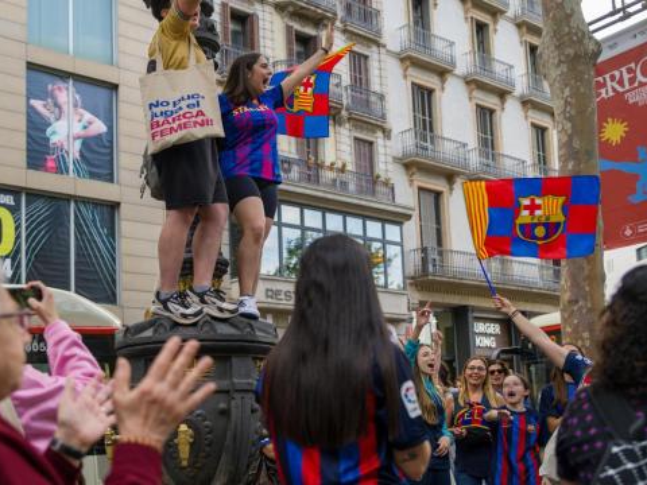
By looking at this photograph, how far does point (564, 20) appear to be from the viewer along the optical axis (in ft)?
39.3

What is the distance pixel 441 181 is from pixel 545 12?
21245 millimetres

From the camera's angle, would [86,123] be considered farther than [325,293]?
Yes

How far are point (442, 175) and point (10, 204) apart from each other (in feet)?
57.2

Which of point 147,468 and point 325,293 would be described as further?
point 325,293

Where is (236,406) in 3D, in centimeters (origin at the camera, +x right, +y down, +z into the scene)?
(-50, 94, 540)

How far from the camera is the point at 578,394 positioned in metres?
2.71

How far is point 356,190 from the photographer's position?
96.8ft

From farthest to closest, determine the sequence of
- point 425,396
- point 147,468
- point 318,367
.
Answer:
point 425,396
point 318,367
point 147,468

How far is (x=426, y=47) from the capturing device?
33.6 m

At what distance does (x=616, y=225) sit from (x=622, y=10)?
103 inches

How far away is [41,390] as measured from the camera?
265 centimetres

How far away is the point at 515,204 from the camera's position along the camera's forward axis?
27.1 feet

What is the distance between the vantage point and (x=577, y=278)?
37.4ft

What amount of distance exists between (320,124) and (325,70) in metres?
0.60

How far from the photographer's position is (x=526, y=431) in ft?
25.7

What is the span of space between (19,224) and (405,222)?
48.0 feet

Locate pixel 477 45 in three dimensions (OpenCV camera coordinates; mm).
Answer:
(5958, -7630, 36695)

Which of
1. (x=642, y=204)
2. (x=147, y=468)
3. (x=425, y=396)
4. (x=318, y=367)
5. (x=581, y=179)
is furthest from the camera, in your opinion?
(x=642, y=204)

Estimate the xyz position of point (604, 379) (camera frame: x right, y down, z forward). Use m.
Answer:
(0.78, 0.38, 2.65)

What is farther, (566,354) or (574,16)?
(574,16)

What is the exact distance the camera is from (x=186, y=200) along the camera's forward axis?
5542 mm

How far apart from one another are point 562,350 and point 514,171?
3190cm
